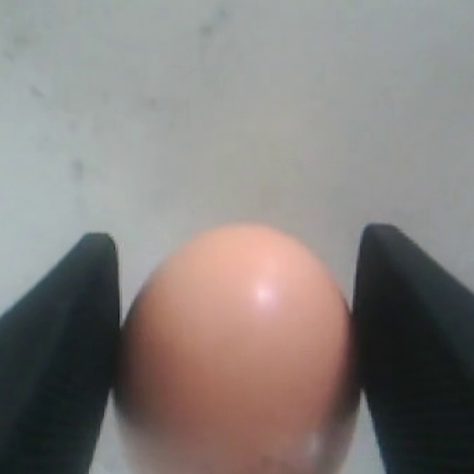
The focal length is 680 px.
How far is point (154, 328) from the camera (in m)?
0.110
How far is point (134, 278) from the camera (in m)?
0.157
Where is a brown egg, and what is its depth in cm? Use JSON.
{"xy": [238, 395], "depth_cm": 9.9}
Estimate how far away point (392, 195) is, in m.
0.143
